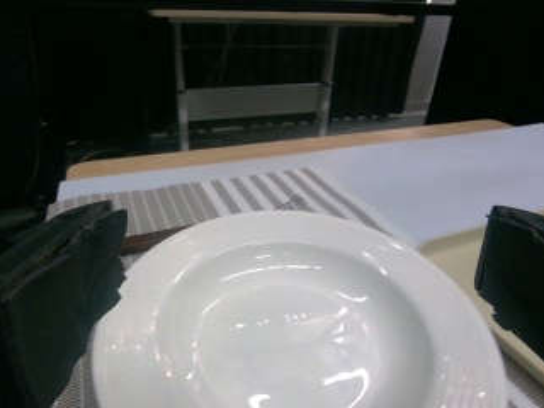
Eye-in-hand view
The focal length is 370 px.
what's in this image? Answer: A shiny white plate sits on a table between two dark gripper fingers, with a striped cloth behind it.
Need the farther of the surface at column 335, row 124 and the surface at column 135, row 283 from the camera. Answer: surface at column 335, row 124
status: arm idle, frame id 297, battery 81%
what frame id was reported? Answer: Frame 297
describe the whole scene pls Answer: A glossy white plate fills the lower middle of the view, with dark gripper fingers on either side. Behind it are a grey and white striped cloth and a white table surface with a wood-coloured edge, and part of a cream tray-like item shows at the right. Further back there's another table with light legs against a dark background.
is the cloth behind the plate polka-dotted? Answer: No, it's striped.
